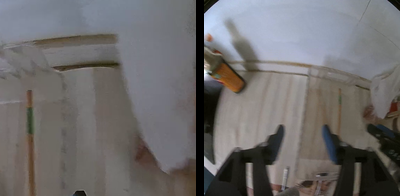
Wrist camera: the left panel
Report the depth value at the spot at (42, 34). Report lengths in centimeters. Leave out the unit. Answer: 22.7
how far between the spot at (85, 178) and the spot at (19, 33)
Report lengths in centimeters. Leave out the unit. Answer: 17.4
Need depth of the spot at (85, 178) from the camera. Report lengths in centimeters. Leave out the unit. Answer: 22.2
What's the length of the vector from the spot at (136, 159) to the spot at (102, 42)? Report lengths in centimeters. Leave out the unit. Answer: 13.3
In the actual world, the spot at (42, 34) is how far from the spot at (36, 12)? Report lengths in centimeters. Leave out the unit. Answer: 3.6
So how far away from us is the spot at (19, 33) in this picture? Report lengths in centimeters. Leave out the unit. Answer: 22.0
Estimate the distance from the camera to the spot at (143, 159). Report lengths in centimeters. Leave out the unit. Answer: 22.9
